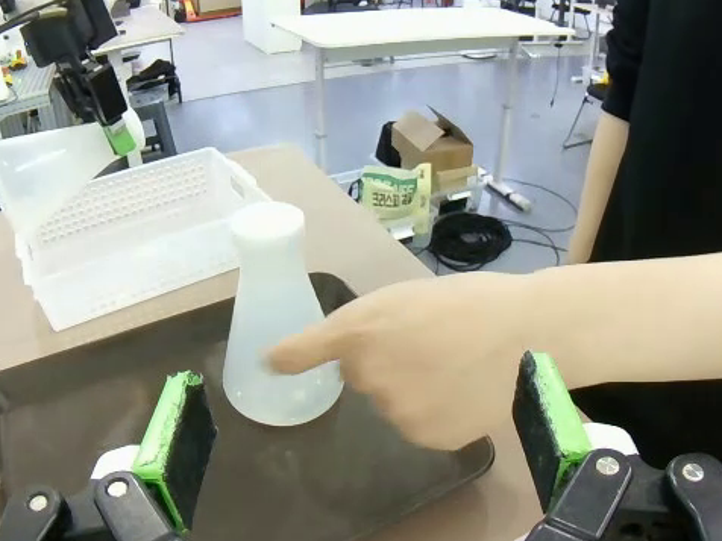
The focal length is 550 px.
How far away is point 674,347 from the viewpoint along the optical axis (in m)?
0.23

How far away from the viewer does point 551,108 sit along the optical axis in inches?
143.39

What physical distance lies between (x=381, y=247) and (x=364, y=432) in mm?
276

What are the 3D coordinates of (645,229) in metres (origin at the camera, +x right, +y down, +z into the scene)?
(0.244, -0.033, 0.428)

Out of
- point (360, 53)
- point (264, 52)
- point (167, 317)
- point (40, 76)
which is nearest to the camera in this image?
point (167, 317)

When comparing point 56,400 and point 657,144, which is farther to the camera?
point 56,400

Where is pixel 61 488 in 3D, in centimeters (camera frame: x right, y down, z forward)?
(-23.7, 17.7, 37.0)

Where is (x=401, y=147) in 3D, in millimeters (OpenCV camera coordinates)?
(166, -503, 2217)

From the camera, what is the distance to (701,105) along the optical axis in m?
0.34

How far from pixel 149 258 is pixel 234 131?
3.08 metres

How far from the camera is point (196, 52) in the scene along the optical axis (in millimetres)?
5433

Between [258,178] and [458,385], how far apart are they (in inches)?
24.66

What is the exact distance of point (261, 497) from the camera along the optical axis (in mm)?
378

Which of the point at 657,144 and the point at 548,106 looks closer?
the point at 657,144

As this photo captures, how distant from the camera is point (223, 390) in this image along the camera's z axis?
465mm

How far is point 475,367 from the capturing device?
9.82 inches

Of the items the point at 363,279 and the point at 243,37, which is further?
the point at 243,37

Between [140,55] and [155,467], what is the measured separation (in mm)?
5258

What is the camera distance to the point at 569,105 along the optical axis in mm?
3716

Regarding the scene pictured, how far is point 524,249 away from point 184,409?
2158 millimetres

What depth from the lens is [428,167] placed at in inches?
79.51

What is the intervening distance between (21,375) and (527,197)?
238.8 centimetres

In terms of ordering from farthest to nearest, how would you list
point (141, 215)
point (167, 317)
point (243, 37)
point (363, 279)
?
point (243, 37) > point (141, 215) > point (363, 279) > point (167, 317)
